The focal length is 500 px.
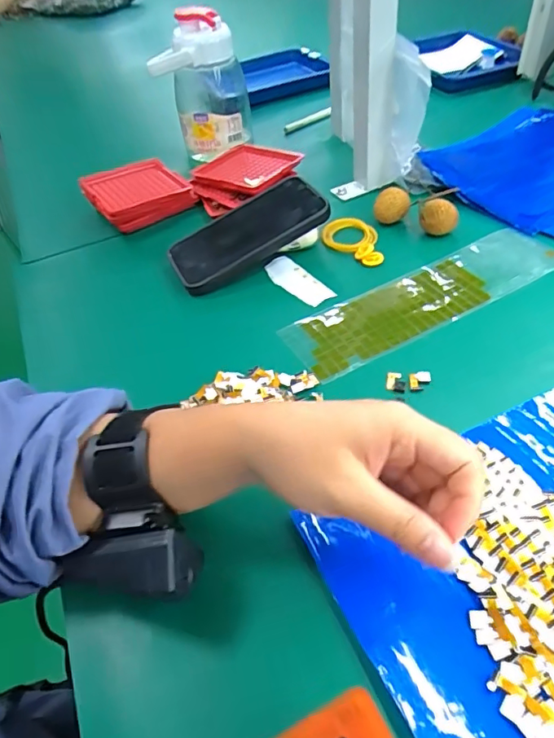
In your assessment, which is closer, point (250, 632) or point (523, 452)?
point (250, 632)

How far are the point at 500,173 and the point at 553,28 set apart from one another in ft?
1.032

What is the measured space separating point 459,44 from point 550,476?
0.895 m

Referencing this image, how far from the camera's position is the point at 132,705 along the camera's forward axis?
0.264 m

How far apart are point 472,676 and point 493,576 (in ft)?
0.174

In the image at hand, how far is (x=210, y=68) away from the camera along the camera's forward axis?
604 mm

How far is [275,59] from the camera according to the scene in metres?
0.918

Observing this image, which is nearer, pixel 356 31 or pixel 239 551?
pixel 239 551

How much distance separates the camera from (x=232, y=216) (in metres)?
0.515

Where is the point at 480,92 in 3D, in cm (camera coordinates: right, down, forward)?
(31.4, -42.8, 77.6)

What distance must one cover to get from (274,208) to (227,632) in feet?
1.252

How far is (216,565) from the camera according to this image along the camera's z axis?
29.1 cm

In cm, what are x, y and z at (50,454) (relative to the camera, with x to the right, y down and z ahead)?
(-11.7, 4.4, 26.0)

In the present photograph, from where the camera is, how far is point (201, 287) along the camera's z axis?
468mm

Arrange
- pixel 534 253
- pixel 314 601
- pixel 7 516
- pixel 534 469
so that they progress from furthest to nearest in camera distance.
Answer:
pixel 534 253 → pixel 534 469 → pixel 314 601 → pixel 7 516

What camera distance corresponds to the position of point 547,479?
0.317 metres

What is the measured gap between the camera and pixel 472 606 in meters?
0.267

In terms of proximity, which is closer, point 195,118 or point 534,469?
point 534,469

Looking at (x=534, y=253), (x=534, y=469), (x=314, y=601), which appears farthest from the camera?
(x=534, y=253)

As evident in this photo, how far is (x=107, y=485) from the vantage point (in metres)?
0.258

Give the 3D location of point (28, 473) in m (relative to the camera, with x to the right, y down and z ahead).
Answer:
(-0.127, 0.054, 0.258)

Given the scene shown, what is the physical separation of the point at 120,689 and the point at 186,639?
0.041 meters

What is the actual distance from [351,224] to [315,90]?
0.429 meters
